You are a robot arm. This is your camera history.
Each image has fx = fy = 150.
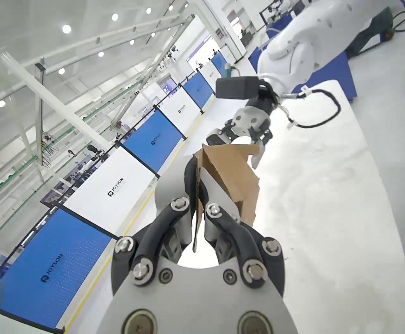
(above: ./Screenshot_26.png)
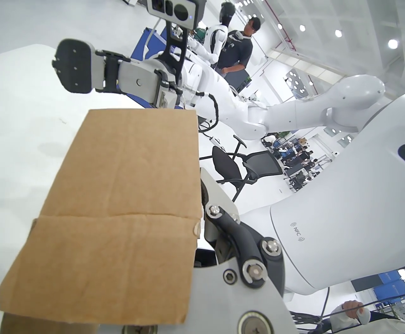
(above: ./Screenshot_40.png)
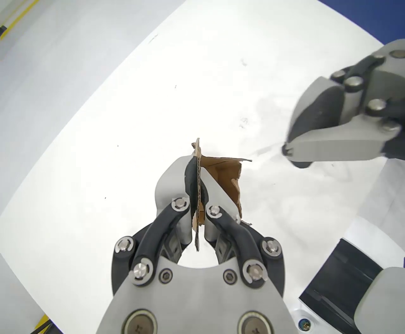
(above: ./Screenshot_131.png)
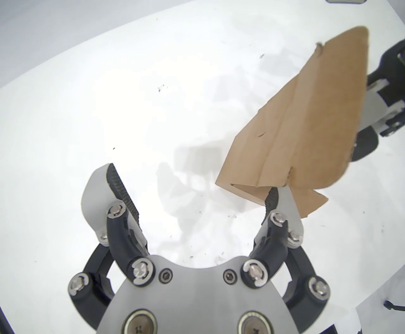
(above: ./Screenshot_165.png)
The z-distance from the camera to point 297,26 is 0.8 feet.
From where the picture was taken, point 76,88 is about 0.7 feet away.
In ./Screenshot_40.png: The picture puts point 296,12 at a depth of 14.3 feet.
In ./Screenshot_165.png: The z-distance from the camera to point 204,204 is 0.7 feet.
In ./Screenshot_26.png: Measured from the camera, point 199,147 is 10.2 feet away.
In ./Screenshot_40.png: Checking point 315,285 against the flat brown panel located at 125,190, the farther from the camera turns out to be point 315,285.
